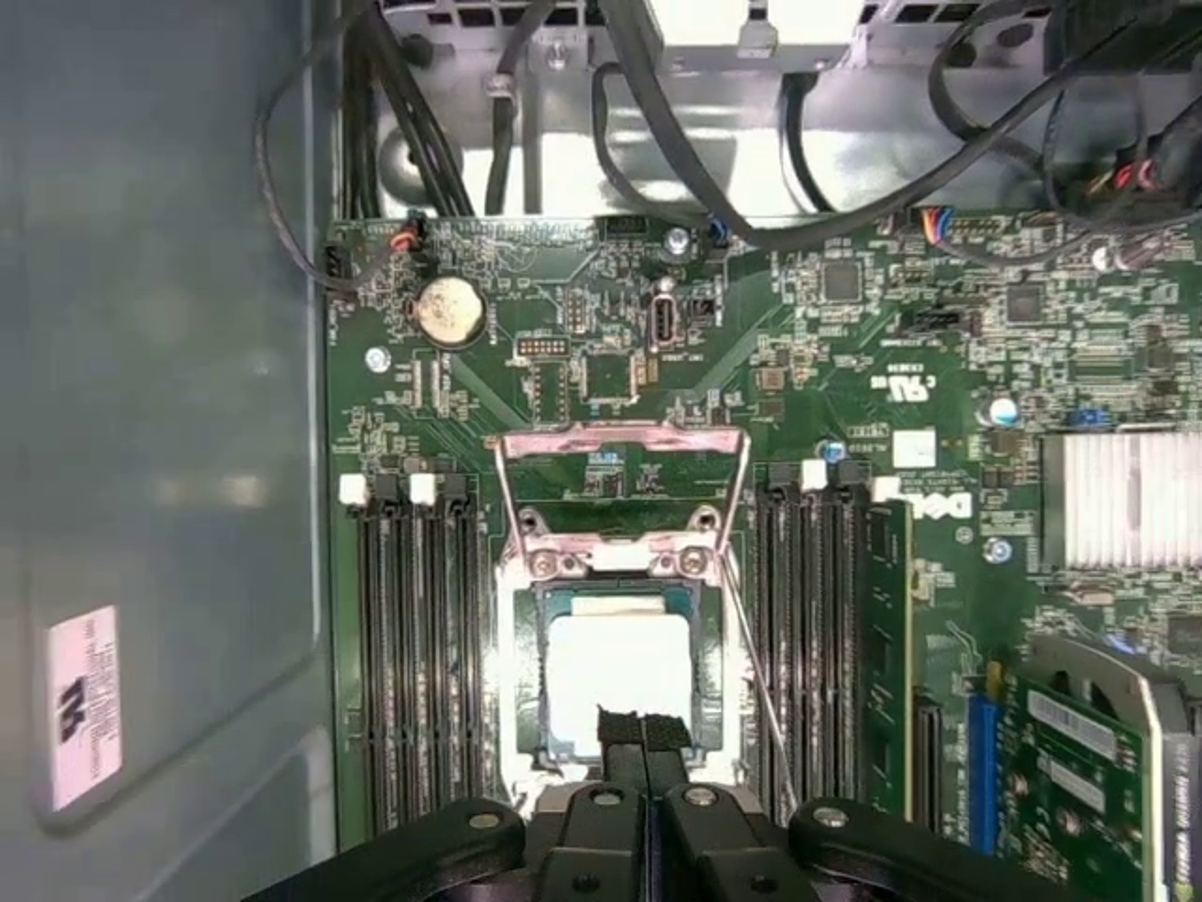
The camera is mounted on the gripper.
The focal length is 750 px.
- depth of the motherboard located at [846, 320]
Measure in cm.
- It's about 23.6 cm away.
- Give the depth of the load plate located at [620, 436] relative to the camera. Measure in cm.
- It's about 23.3 cm away.
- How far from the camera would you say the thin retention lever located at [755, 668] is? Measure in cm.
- Close to 23.5 cm.
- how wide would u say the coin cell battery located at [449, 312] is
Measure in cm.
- Just about 2.3 cm.
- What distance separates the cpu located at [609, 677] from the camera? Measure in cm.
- Approximately 22.9 cm.
